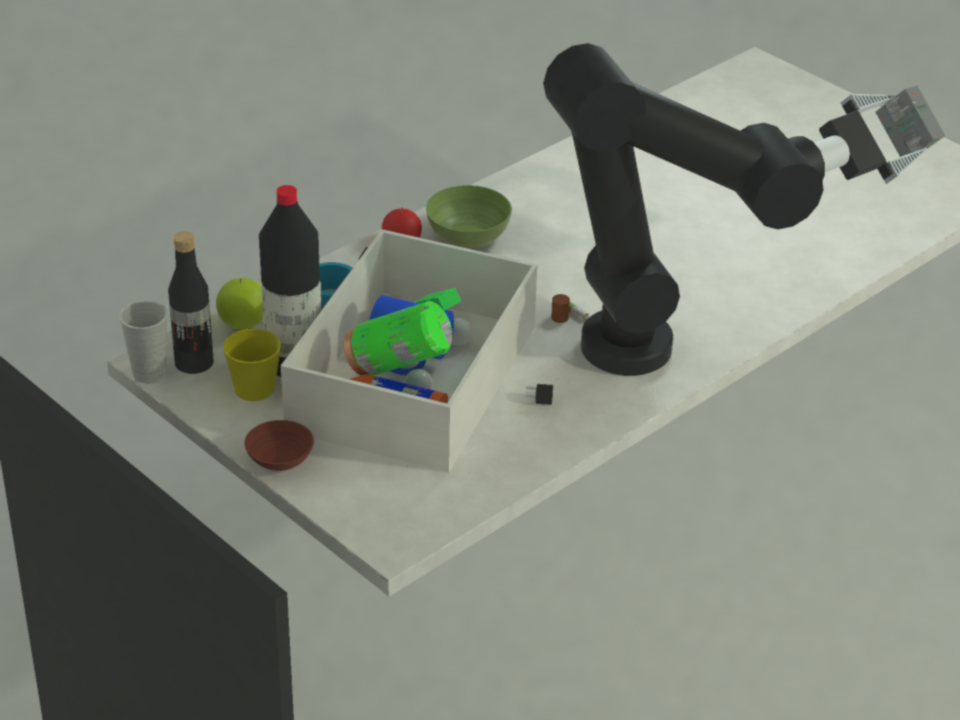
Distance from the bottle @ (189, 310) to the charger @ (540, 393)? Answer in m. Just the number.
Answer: 0.54
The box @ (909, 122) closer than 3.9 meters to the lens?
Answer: yes
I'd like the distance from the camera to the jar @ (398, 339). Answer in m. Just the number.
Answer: 2.91
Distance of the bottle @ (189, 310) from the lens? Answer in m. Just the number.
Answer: 2.99
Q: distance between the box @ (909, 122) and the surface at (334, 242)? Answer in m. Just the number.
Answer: 1.97
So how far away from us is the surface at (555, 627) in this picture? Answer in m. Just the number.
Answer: 3.75
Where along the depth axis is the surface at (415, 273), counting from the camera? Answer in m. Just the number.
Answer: 3.19
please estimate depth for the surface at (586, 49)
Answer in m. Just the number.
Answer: 2.83
